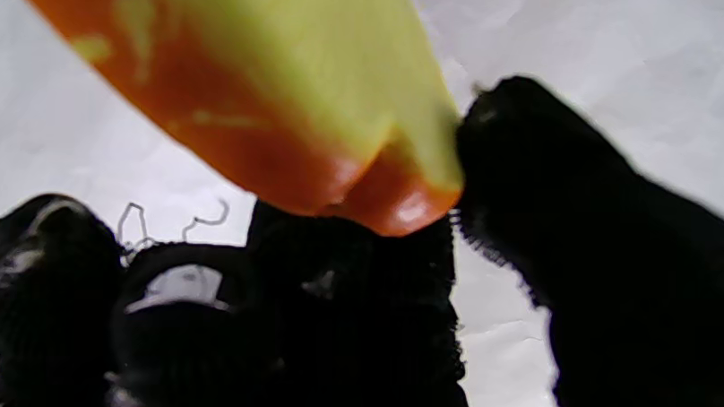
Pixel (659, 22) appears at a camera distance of 0.616 m.
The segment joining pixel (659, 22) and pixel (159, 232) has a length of 0.651 m.
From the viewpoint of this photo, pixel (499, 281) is 0.687 m away.
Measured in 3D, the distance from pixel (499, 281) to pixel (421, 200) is 0.648 m.
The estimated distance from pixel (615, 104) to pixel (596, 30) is 0.089 m.
